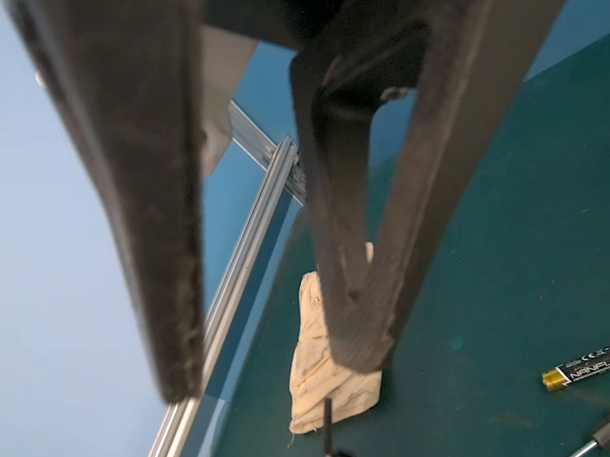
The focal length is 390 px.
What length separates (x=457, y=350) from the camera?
328mm

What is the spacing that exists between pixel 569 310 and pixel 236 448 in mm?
409

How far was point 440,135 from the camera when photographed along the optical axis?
0.063 m

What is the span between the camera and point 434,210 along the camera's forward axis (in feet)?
0.216

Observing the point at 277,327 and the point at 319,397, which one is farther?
the point at 277,327

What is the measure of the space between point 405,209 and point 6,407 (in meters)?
0.501

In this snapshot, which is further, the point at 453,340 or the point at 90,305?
the point at 90,305

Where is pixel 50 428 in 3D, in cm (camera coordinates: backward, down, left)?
(-41.9, 20.7, 27.9)

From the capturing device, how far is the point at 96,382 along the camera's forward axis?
0.455 meters

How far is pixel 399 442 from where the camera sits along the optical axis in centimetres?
31.3

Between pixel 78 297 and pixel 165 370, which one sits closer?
pixel 165 370

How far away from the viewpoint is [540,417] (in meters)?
0.247

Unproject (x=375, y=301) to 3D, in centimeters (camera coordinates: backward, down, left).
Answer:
(-7.4, 1.4, -1.4)

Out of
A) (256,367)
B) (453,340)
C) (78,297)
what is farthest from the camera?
(256,367)

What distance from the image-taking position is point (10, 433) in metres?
0.398

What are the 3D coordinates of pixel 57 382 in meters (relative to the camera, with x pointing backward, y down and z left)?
(-0.434, 0.164, 0.276)

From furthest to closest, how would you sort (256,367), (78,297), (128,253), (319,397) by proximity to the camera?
(256,367), (78,297), (319,397), (128,253)

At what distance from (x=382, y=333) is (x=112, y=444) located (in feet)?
1.643

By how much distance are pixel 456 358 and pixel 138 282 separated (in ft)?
1.062

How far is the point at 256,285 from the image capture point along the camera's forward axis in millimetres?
618

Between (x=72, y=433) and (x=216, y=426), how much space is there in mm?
169

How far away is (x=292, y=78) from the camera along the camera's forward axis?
4.17 inches

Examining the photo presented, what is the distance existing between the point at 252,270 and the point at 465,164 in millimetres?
556
